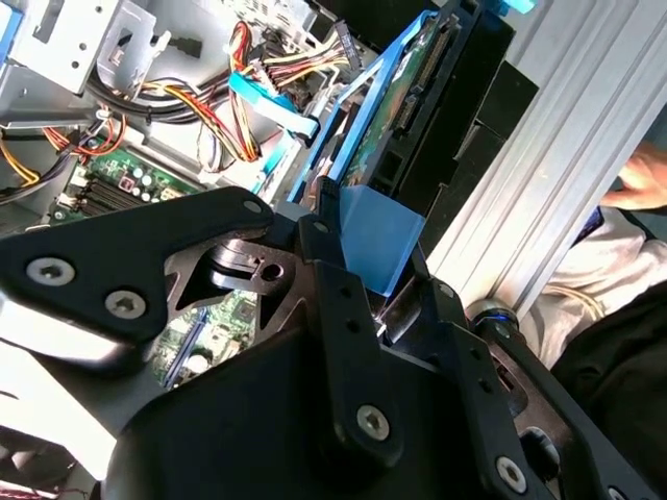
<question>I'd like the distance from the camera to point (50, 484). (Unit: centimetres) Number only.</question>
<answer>30.4</answer>
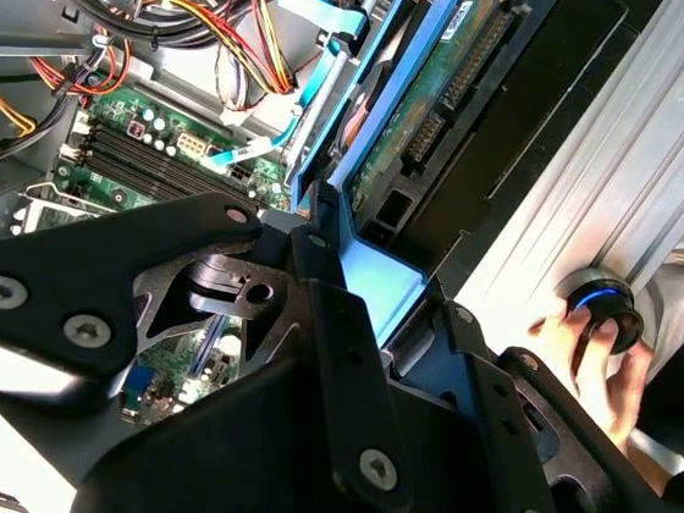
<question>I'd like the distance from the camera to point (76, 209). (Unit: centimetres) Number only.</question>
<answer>36.0</answer>
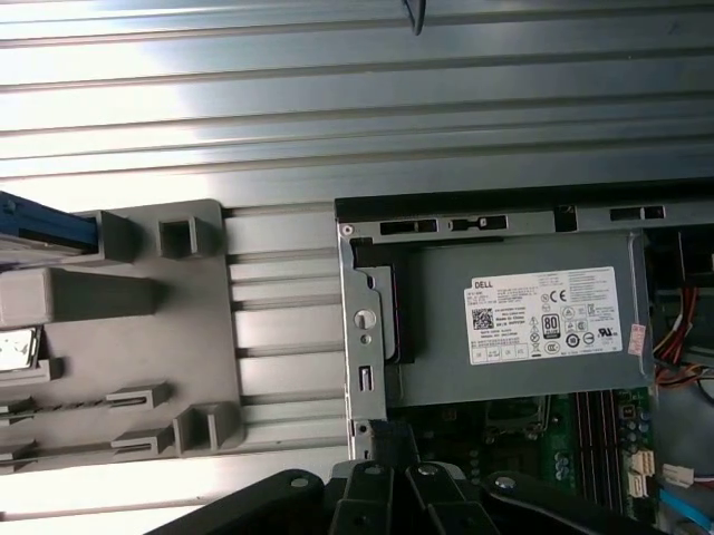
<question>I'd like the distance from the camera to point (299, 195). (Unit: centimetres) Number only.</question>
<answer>37.5</answer>
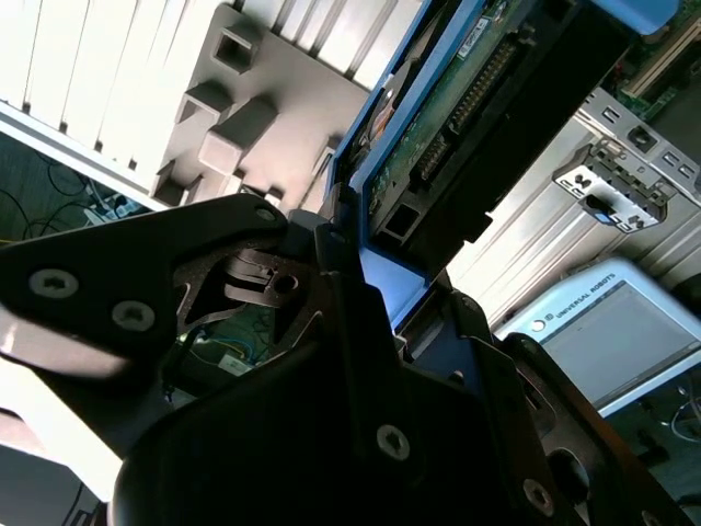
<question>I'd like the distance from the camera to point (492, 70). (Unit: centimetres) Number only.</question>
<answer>10.9</answer>
